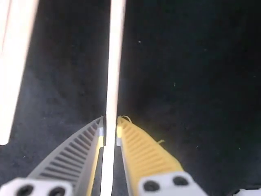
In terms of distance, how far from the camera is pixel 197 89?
0.395 feet

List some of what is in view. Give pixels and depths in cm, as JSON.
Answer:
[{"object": "single chopstick", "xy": [115, 61], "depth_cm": 11.7}]

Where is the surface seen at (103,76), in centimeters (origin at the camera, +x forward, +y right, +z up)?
(12.1, -1.5, 1.2)

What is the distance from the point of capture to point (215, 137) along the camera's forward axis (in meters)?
0.134

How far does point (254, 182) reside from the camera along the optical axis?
14.9 centimetres

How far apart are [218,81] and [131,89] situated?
55mm

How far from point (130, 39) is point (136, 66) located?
0.055 ft

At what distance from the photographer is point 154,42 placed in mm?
111

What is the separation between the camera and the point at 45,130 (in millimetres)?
139

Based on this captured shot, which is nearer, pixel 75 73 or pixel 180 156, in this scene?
pixel 75 73

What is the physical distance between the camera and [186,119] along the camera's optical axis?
130 mm

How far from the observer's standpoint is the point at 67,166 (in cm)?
8.6

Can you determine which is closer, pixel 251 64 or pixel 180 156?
pixel 251 64

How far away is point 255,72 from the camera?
0.376ft

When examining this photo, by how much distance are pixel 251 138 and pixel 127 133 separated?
92 millimetres

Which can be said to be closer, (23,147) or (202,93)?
(202,93)

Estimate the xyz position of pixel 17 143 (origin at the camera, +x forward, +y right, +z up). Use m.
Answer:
(0.145, -0.084, -0.037)

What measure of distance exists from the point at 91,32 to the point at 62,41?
19 millimetres
